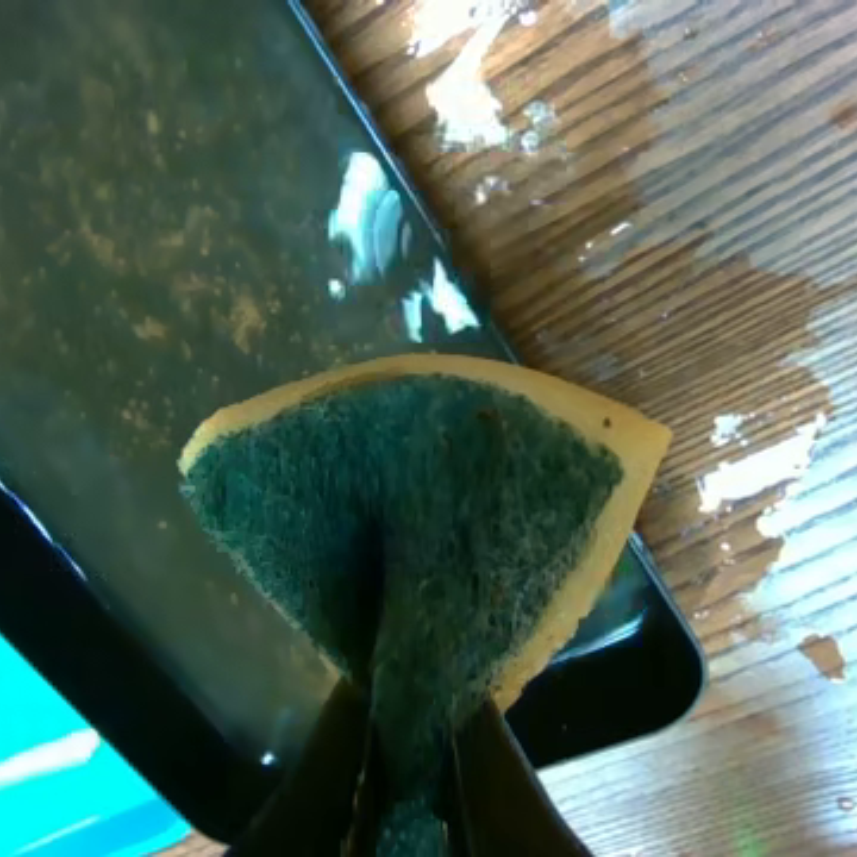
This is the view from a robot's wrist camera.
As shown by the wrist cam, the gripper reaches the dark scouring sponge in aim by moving up.
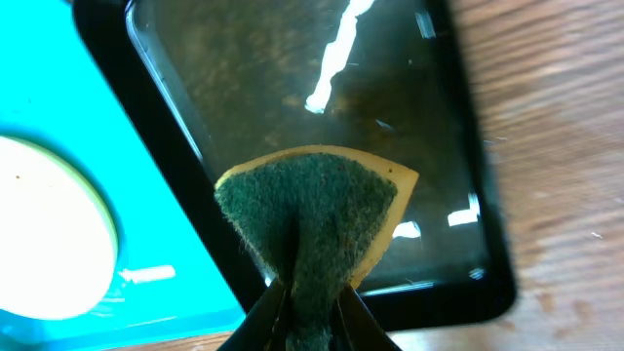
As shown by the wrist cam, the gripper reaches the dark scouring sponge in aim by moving up.
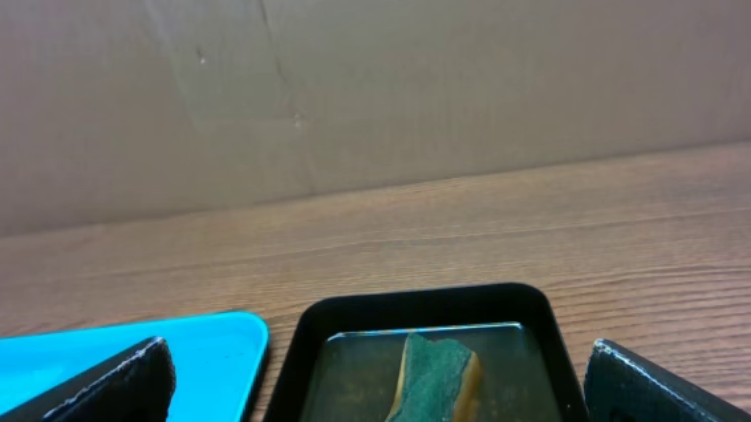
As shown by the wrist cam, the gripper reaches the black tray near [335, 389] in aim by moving down.
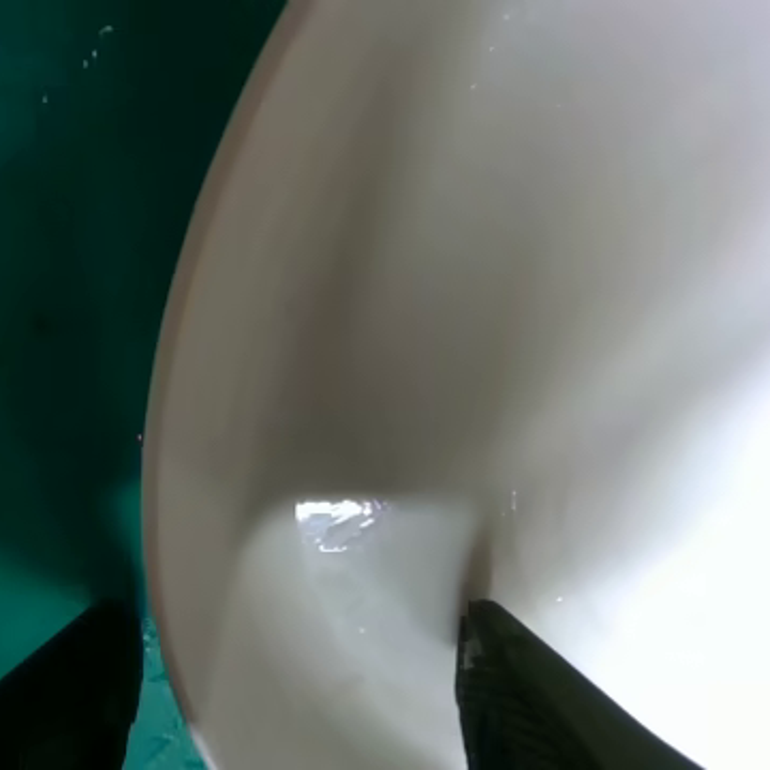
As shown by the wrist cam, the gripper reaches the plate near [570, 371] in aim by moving up.
